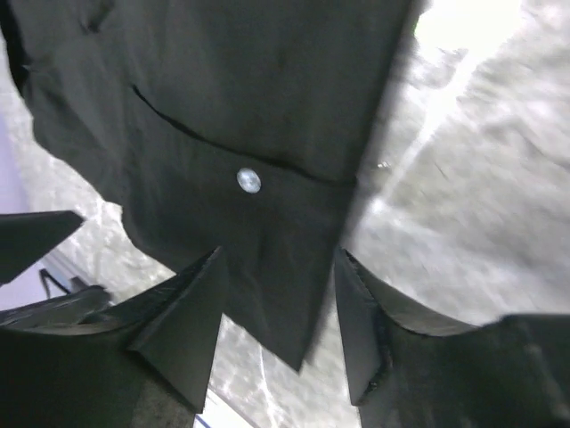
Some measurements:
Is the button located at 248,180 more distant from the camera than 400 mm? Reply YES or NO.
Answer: NO.
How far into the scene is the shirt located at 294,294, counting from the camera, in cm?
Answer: Approx. 23 cm.
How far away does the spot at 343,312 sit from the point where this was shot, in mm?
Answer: Approx. 112 mm.
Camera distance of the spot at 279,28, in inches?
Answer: Approx. 6 in.
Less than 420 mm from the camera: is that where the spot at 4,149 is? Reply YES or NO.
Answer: NO.
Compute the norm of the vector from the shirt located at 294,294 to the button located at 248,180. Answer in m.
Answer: Approx. 0.08 m.
